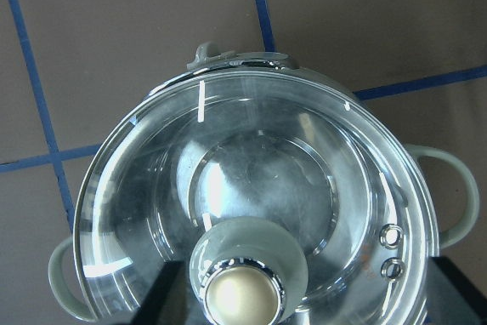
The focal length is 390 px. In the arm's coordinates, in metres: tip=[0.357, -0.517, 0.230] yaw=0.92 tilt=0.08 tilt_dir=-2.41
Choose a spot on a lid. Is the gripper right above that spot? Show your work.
Lid: pixel (268, 144)
Where the gripper would land: (305, 179)
Error right in the picture ≈ -0.028 m
Error up in the picture ≈ 0.029 m
Picture right, in the arm's axes = (cos(yaw), sin(yaw)) = (cos(0.92), sin(0.92)) = (0.606, 0.796)
Picture up, in the arm's axes = (-sin(yaw), cos(yaw)) = (-0.796, 0.606)
Move = error right × picture right + error up × picture up = -0.028 × (0.606, 0.796) + 0.029 × (-0.796, 0.606) = (-0.040, -0.005) m
New position = tip + move = (0.357, -0.517) + (-0.040, -0.005) = (0.317, -0.522) m
Length of the move = √((-0.040)² + (-0.005)²) = 0.040 m
Lined up (within 0.02 m)? 0.040 ≥ 0.02, so no
